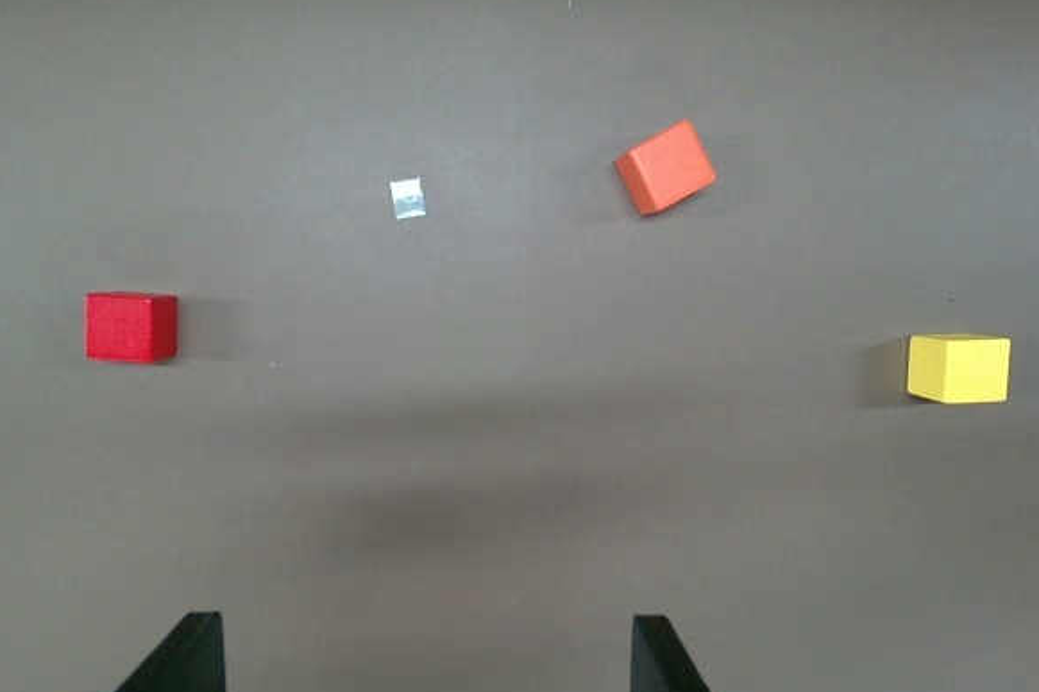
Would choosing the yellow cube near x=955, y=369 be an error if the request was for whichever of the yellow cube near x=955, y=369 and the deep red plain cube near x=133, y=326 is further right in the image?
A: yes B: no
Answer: B: no
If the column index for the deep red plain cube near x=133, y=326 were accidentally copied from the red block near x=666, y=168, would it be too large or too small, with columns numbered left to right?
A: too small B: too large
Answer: B: too large
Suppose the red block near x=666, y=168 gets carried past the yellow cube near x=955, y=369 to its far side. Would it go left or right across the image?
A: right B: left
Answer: A: right
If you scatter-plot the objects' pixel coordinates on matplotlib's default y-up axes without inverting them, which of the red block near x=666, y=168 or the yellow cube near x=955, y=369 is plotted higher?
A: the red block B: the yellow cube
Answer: B: the yellow cube
